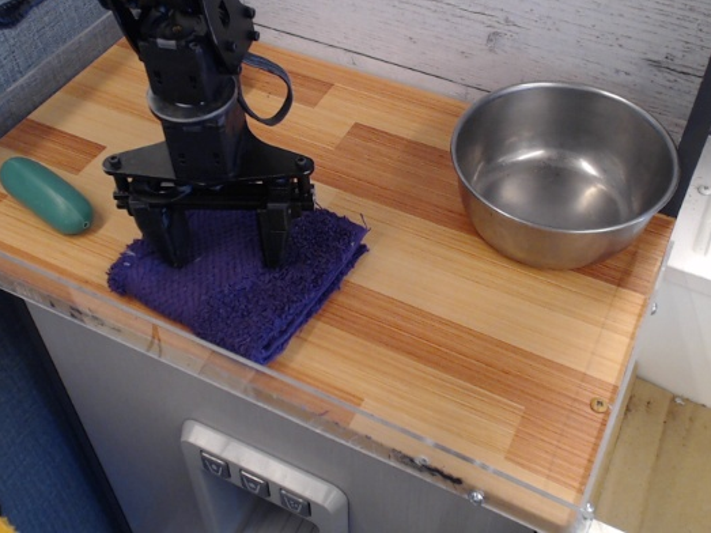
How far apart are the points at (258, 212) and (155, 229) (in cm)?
5.4
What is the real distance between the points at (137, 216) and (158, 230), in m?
0.013
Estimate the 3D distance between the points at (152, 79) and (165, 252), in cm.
11.0
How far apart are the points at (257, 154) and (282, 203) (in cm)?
2.7
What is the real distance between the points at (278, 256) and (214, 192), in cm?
4.7
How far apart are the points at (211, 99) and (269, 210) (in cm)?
6.8
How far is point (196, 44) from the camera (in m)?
0.337
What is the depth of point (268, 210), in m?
0.403
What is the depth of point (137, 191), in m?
0.410
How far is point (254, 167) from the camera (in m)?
0.399
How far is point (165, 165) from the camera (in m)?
0.402
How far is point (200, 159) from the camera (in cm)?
38.5
